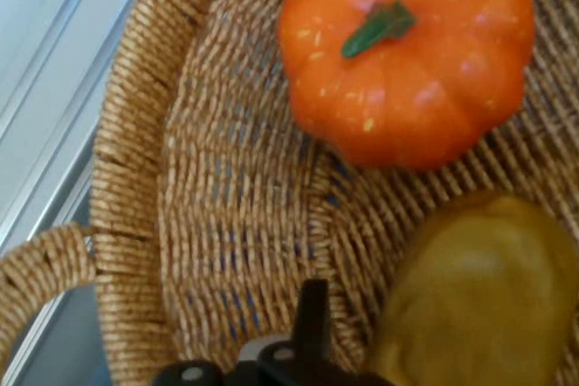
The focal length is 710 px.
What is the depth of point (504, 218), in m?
0.189
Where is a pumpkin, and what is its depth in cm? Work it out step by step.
Location: (409, 28)
Opposite edges: (278, 32), (532, 32)
Apparent size = 532 - 278 = 254 px
Real size: about 7.4 cm
Depth = focal length * real size / apparent size = 710 * 7.4 / 254 = 20.7 cm
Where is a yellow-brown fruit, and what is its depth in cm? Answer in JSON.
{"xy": [481, 298], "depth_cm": 18.3}
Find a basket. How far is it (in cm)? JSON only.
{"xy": [153, 187], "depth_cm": 22.0}
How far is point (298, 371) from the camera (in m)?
0.121
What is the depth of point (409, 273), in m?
0.192
